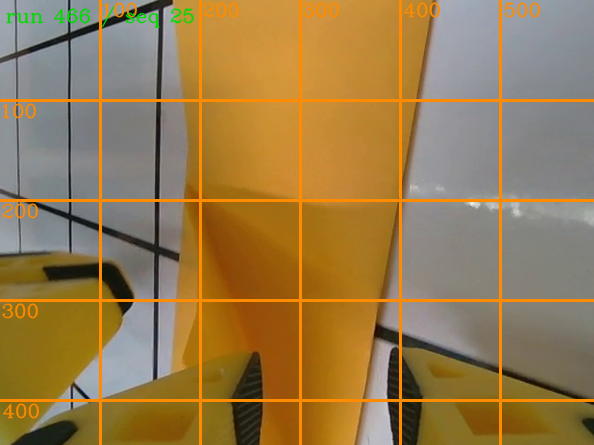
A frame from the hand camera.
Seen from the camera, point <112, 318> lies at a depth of 13.6 cm.
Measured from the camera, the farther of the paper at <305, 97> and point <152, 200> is point <152, 200>.
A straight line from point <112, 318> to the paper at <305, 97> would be 8.5 cm long.
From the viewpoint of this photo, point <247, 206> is 15.1 cm away.
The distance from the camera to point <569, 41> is 8.1 cm.
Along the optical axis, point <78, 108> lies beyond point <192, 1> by 8.2 cm.
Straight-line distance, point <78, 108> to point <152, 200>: 9.2 cm.
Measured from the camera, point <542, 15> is 8.4 cm away.
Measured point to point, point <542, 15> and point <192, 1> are 12.4 cm apart.
